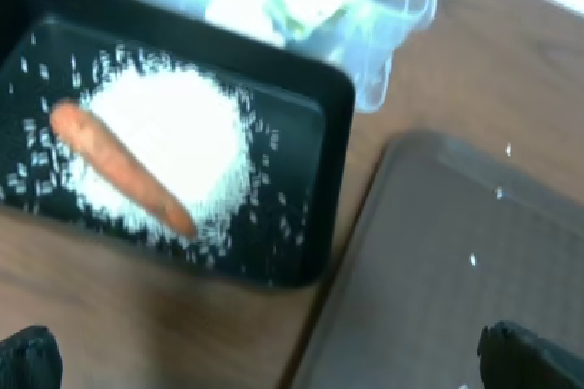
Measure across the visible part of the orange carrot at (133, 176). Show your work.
True span ≈ 12.8 cm
Opposite edges: (54, 106), (195, 232)
Span in pixels = sqrt((195 - 54)^2 + (232 - 106)^2) = 189 px
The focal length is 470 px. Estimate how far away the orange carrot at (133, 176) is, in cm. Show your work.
Depth = focal length * true span / span in pixels = 470 * 12.8 / 189 = 31.8 cm
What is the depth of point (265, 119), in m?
0.38
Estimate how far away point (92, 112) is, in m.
0.35
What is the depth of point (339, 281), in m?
0.32
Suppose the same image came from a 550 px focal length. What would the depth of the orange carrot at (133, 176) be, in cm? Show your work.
Depth = focal length * true span / span in pixels = 550 * 12.8 / 189 = 37.2 cm
